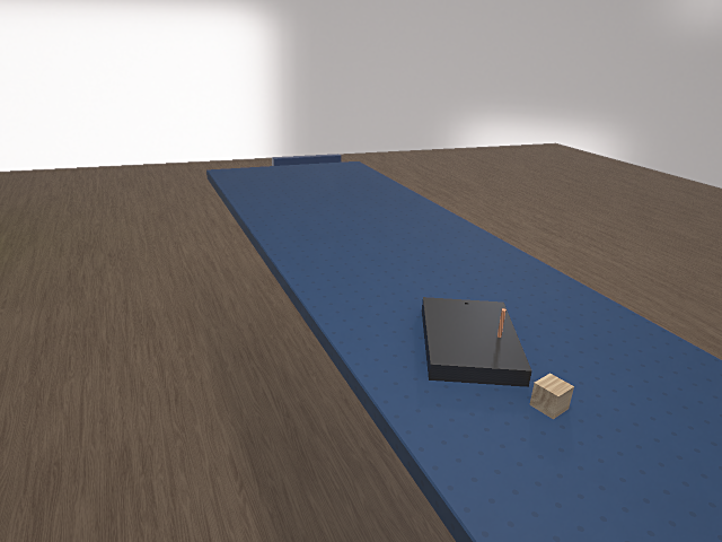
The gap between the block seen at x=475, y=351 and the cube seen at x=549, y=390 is 2.3 centimeters.
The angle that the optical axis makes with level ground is 24°.
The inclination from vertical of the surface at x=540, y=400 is 0°.
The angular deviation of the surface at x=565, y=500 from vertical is 90°.
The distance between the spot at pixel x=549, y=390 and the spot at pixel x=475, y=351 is 11.7 centimeters.
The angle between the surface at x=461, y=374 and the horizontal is 90°.
